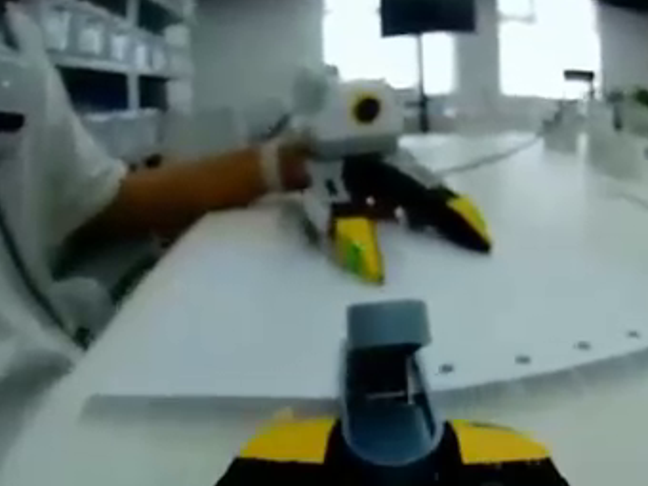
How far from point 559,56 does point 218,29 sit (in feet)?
13.166

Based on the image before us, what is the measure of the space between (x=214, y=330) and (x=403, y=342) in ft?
0.428

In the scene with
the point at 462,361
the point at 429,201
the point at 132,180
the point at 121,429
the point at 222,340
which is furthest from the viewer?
the point at 132,180

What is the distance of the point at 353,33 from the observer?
13.204ft

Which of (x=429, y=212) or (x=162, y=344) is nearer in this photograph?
(x=162, y=344)

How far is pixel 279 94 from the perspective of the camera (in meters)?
4.217

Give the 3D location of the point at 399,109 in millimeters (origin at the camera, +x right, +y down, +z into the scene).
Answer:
(59, -109, 313)

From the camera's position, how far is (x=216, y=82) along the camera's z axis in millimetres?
4208

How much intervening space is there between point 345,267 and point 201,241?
15.6 cm

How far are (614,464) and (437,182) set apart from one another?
245mm

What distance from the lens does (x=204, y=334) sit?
0.201 m

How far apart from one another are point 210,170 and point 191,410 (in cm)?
32.6

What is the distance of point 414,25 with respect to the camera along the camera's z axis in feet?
6.781

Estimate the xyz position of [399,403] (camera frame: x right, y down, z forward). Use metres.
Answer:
(0.021, 0.048, 0.113)

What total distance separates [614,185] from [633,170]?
0.380ft

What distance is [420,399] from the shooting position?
0.110 m

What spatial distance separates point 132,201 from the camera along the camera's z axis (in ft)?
1.434

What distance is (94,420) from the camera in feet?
0.457

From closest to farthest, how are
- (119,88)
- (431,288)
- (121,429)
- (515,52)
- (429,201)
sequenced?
(121,429) → (431,288) → (429,201) → (119,88) → (515,52)

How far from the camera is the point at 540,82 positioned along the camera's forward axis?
3.958 metres

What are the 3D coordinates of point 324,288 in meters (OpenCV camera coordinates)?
(0.000, 0.027, 0.240)

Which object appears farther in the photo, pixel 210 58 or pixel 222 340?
pixel 210 58
